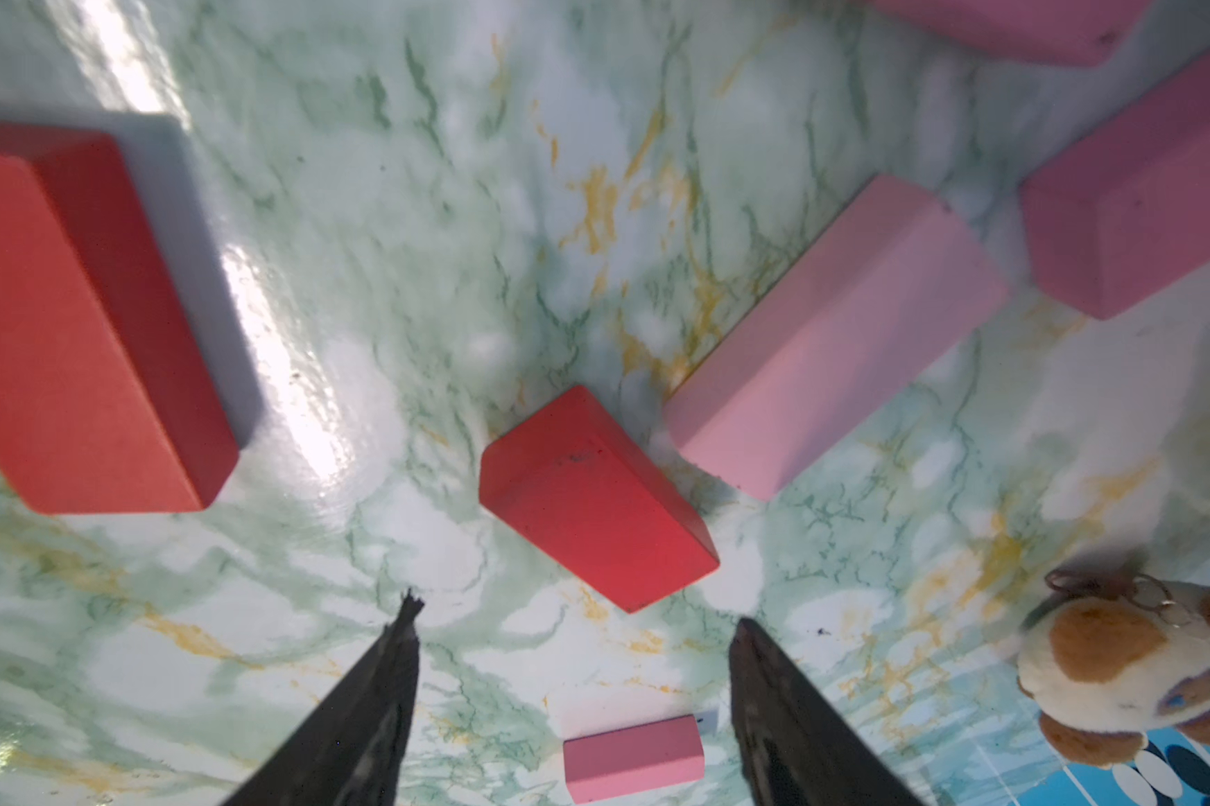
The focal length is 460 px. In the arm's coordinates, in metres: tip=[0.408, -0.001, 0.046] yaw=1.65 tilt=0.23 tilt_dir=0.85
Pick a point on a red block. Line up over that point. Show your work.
Red block: pixel (591, 500)
Where the gripper would land: (553, 556)
Offset right in the image ≈ 0.008 m
Offset up in the image ≈ 0.018 m
Image right, in the arm's axes = (cos(yaw), sin(yaw)) = (cos(1.65), sin(1.65)) = (-0.079, 0.997)
Image up, in the arm's axes = (-sin(yaw), cos(yaw)) = (-0.997, -0.079)
Move = offset right × image right + offset up × image up = 0.008 × (-0.079, 0.997) + 0.018 × (-0.997, -0.079) = (-0.019, 0.007) m
Target = tip + move = (0.408, -0.001) + (-0.019, 0.007) = (0.389, 0.006) m
Length of the move = √((-0.019)² + 0.007²) = 0.02025 m
Lined up already (within 0.02 m)? 0.02025 ≥ 0.02, so no
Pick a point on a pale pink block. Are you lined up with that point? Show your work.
Pale pink block: pixel (829, 335)
Where the gripper would land: (553, 556)
Offset right in the image ≈ 0.050 m
Offset up in the image ≈ 0.054 m
Image right, in the arm's axes = (cos(yaw), sin(yaw)) = (cos(1.65), sin(1.65)) = (-0.079, 0.997)
Image up, in the arm's axes = (-sin(yaw), cos(yaw)) = (-0.997, -0.079)
Move = offset right × image right + offset up × image up = 0.050 × (-0.079, 0.997) + 0.054 × (-0.997, -0.079) = (-0.058, 0.046) m
Target = tip + move = (0.408, -0.001) + (-0.058, 0.046) = (0.350, 0.045) m
Length of the move = √((-0.058)² + 0.046²) = 0.074 m
Lined up (within 0.02 m)? 0.074 ≥ 0.02, so no
